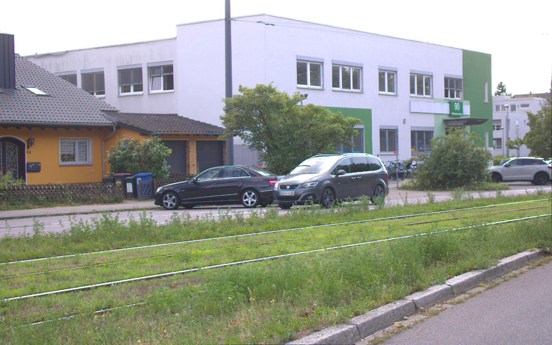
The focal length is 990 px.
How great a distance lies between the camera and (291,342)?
711 centimetres

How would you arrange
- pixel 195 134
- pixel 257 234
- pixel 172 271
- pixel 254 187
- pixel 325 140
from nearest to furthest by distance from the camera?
pixel 172 271 < pixel 257 234 < pixel 254 187 < pixel 325 140 < pixel 195 134

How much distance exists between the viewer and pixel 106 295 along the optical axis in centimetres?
1079

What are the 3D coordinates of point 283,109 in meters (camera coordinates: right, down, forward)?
(0.34, -2.28, 37.70)

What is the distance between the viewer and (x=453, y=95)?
69844 millimetres

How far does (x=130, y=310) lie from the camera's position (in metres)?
9.24

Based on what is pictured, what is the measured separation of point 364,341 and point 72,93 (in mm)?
43224

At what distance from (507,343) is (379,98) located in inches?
2150

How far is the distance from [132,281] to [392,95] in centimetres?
5253

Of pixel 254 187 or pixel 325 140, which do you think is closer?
pixel 254 187

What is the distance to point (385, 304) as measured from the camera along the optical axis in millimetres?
8855

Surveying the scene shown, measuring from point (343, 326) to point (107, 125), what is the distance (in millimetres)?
39354

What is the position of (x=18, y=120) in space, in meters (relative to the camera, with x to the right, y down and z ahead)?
(-10.90, -2.06, 42.05)

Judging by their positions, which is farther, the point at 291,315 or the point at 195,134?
the point at 195,134

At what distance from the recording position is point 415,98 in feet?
215

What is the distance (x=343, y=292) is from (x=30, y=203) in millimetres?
26623

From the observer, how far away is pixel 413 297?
9.08 m

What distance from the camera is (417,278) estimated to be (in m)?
9.71

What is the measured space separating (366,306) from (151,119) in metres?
40.8

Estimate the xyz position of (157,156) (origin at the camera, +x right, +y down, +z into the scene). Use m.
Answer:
(-4.76, -0.50, 40.14)

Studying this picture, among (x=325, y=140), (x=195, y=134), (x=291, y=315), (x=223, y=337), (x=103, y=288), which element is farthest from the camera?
(x=195, y=134)

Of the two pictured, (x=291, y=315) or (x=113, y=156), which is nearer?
(x=291, y=315)

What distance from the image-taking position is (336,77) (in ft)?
190
